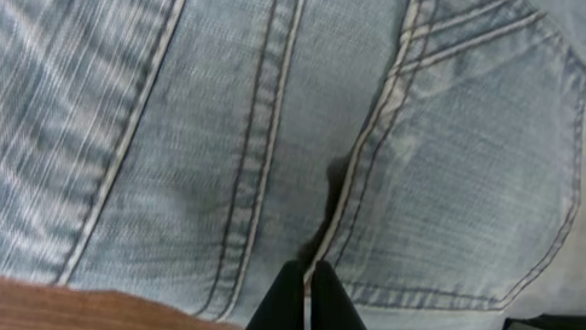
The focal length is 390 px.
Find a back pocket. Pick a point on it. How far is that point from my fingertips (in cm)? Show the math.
Where the fingertips would meet: at (307, 280), depth ≈ 9.5 cm
Back pocket: at (457, 212), depth ≈ 15.9 cm
Ahead = object depth − fingertip depth = 15.9 − 9.5 = 6.4 cm
Right of the fingertips ≈ 6.0 cm
Down from the fingertips ≈ -0.5 cm
Distance = √(ahead² + right² + down²) = √(6.4² + 6.0² + (-0.5)²) = 8.8 cm
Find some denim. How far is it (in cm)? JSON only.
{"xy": [384, 98], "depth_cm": 12.8}
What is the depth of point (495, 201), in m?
0.169
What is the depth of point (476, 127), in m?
0.150
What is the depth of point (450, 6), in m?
0.132
